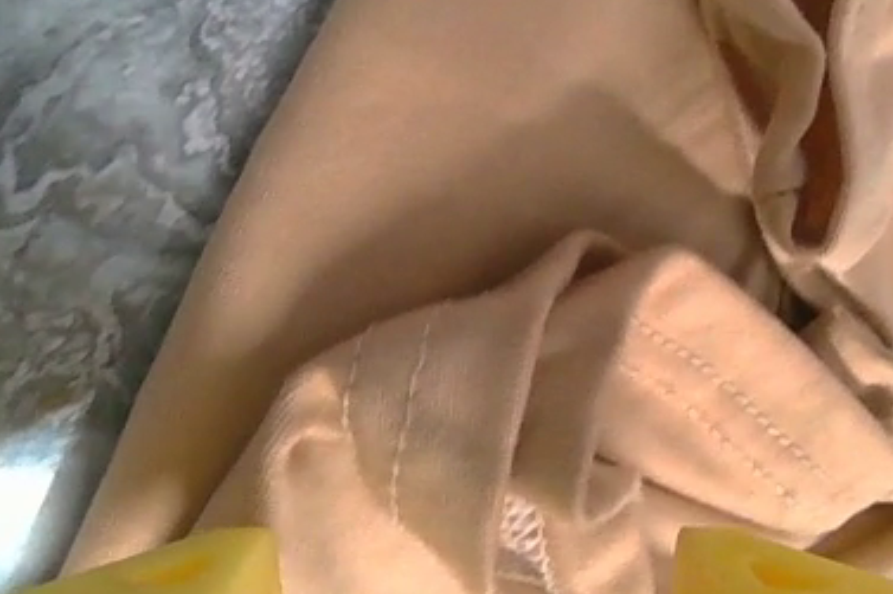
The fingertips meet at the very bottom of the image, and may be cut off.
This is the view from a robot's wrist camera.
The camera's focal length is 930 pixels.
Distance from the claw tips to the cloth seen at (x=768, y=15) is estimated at 73 mm.
